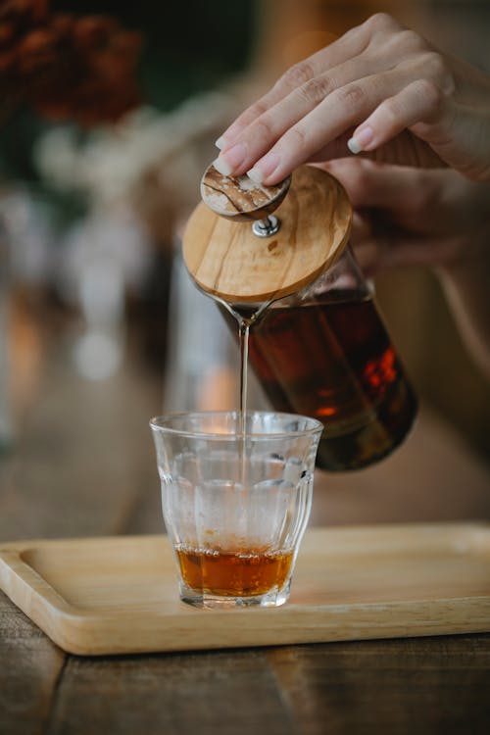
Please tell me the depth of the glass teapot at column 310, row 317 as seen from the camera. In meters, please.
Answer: 0.818
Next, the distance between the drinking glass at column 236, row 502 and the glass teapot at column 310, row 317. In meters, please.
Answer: 0.126
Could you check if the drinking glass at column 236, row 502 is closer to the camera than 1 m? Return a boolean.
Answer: true
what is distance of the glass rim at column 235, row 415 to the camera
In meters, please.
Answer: 0.807
